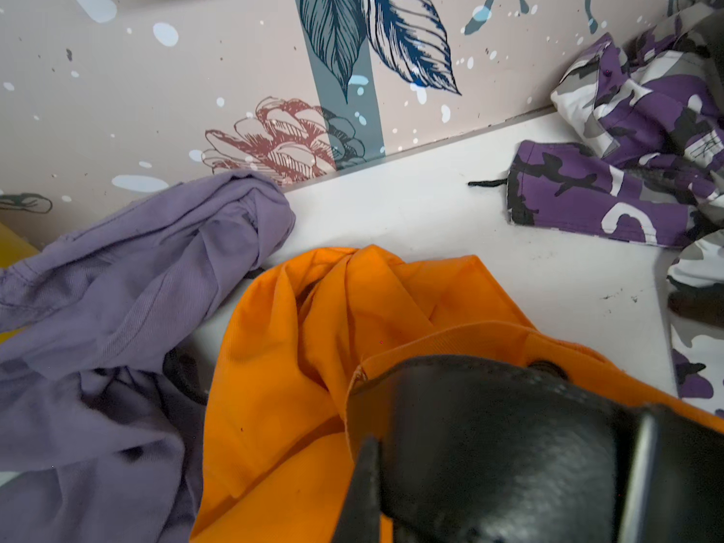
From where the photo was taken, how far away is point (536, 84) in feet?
1.786

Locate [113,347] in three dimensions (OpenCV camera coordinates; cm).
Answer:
(-20.8, 6.0, 29.3)

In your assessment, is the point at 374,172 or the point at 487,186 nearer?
the point at 487,186

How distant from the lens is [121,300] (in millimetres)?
306

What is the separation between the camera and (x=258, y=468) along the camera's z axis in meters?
0.240

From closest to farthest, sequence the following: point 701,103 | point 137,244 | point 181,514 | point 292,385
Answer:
point 292,385 < point 181,514 < point 137,244 < point 701,103

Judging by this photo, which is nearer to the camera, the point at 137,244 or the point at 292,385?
the point at 292,385

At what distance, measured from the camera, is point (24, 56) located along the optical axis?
36.8 centimetres

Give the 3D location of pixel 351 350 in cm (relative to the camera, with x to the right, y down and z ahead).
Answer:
(-0.8, 6.1, 27.3)

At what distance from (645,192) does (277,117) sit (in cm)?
50.8

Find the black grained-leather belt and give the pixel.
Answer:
[500, 459]

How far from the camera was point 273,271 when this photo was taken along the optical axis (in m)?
0.291

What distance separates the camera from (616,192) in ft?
1.370

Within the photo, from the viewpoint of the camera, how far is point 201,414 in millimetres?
326

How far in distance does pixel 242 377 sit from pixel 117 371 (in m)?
0.170

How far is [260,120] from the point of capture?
1.566 ft

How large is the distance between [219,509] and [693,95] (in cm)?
65.1

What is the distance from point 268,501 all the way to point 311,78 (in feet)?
1.495
